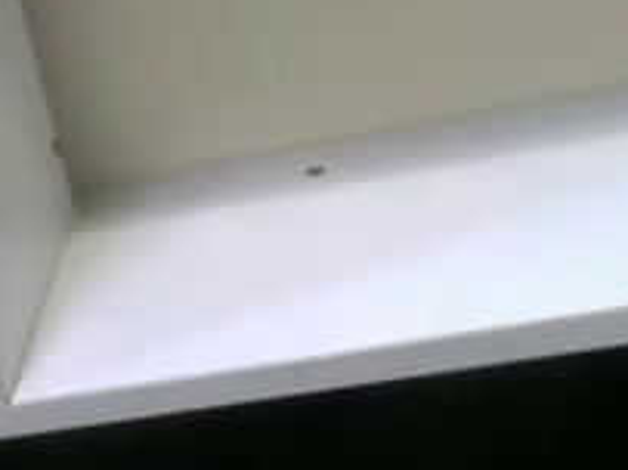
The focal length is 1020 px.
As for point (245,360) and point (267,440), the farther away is point (267,440).
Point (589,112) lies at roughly 481 mm from the camera.
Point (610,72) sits 513 mm from the camera.
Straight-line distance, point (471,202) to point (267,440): 123 mm.
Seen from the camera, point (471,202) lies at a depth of 408 mm.
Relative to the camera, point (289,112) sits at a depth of 495 mm.
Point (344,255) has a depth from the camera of 377 mm.
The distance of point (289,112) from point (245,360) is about 205 mm.
